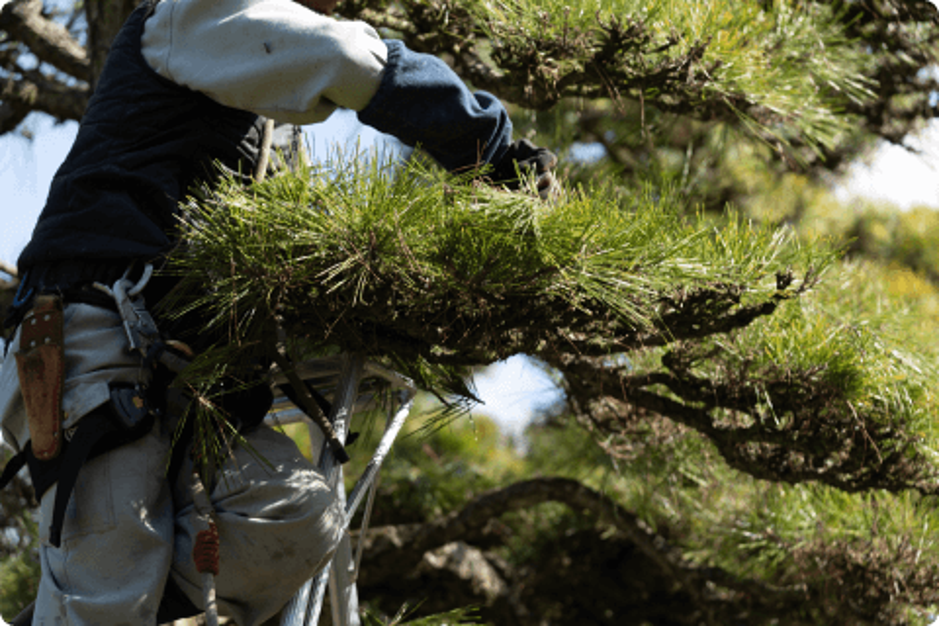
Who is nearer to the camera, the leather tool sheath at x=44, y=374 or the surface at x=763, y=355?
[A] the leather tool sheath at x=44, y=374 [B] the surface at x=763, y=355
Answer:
[A]
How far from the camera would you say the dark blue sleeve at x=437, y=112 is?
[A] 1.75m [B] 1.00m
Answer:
[A]
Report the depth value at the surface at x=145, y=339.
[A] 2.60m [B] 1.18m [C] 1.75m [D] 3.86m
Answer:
[C]
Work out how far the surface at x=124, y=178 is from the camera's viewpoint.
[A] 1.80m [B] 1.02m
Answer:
[A]
